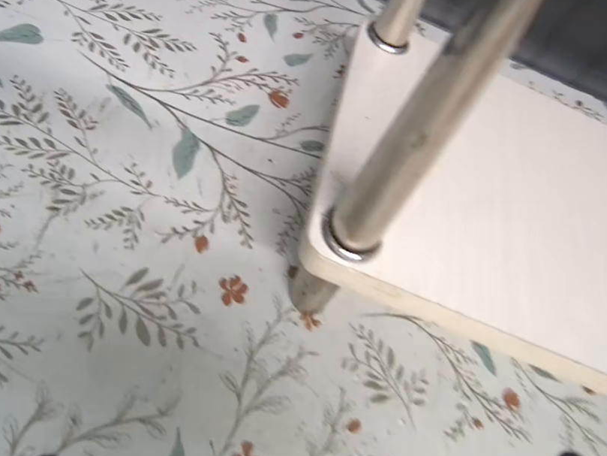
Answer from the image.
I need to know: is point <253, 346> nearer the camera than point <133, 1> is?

Yep

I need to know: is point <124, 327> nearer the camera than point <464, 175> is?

Yep

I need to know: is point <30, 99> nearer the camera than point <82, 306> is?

Nope

